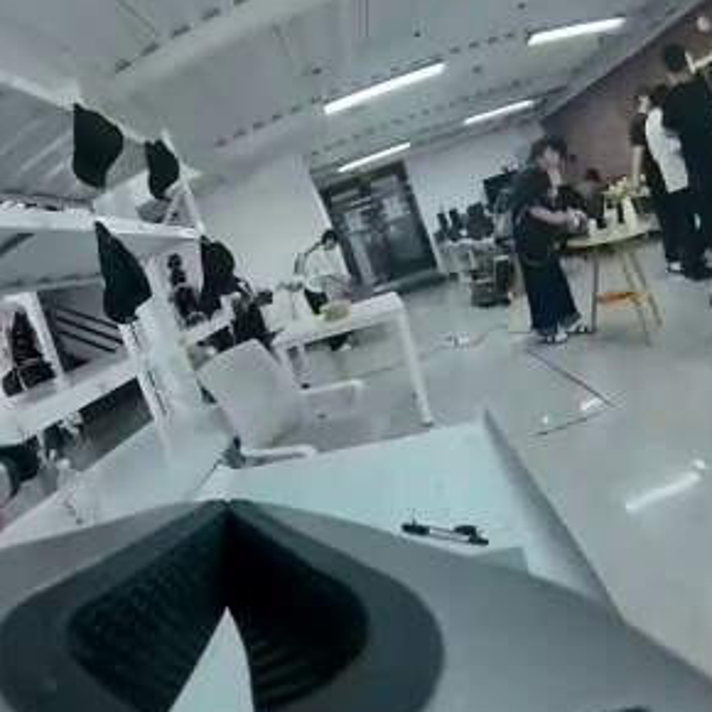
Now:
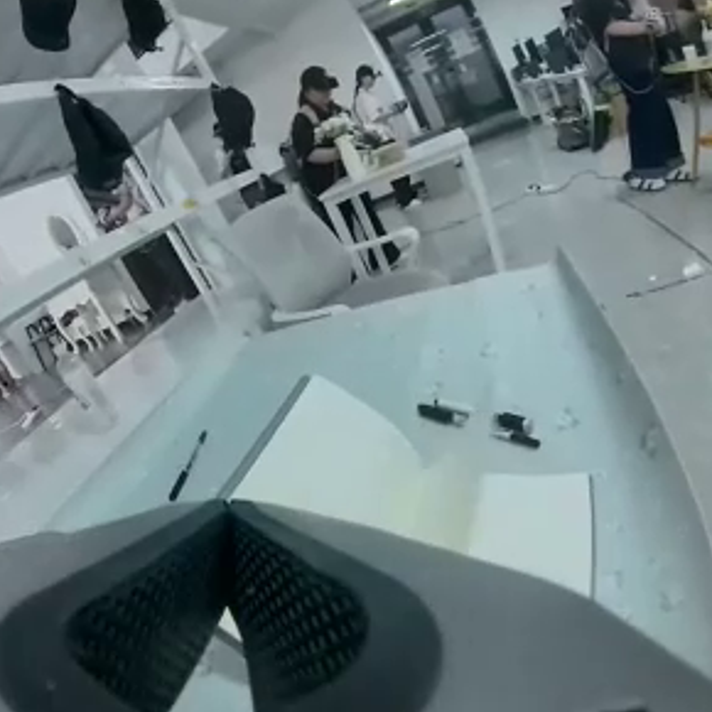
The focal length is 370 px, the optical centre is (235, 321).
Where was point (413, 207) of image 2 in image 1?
[343, 351]
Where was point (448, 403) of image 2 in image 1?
[422, 522]
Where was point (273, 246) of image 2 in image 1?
[240, 386]
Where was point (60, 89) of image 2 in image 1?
[98, 226]
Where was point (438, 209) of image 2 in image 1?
[363, 355]
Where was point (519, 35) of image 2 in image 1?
[444, 204]
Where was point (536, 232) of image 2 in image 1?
[453, 380]
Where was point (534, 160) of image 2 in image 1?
[449, 313]
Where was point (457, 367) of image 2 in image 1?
[421, 497]
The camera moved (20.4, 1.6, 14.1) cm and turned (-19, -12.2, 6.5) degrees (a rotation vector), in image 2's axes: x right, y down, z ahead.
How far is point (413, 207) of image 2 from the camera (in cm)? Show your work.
Same point in image 1: (343, 351)
Lens distortion: too large to triangulate
Depth by eye ≈ 372.0 cm
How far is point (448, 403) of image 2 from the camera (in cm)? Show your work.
Same point in image 1: (422, 522)
Lens distortion: too large to triangulate
Depth by eye ≈ 38.1 cm
